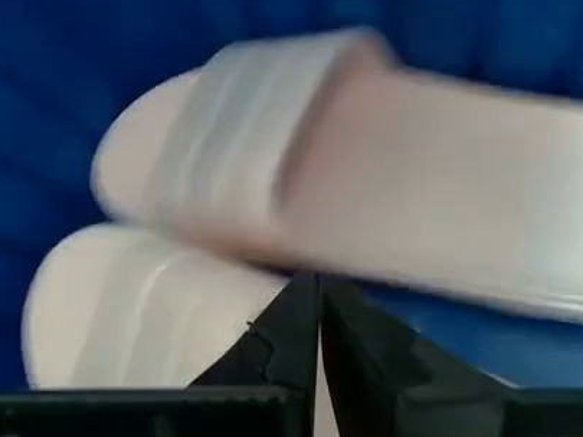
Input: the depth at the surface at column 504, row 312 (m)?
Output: 0.179 meters
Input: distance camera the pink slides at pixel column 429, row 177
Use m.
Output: 0.189 meters
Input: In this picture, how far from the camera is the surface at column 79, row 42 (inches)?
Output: 7.6 inches
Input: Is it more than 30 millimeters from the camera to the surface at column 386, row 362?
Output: yes
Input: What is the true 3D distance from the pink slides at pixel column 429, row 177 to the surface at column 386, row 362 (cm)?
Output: 13.6 centimeters
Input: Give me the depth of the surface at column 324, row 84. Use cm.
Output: 18.7 centimeters
